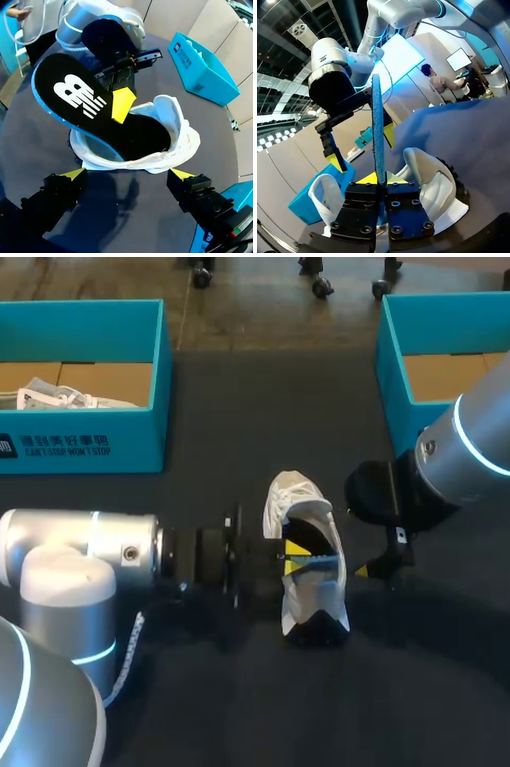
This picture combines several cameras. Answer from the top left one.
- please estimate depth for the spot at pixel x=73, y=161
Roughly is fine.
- It's roughly 21 cm from the lens.
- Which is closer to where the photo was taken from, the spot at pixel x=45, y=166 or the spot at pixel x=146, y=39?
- The spot at pixel x=45, y=166.
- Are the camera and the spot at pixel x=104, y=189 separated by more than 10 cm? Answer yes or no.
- yes
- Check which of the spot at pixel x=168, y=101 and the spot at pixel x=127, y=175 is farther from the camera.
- The spot at pixel x=127, y=175 is further away.
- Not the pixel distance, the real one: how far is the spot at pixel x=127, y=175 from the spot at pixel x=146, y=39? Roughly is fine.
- Approximately 72 cm.
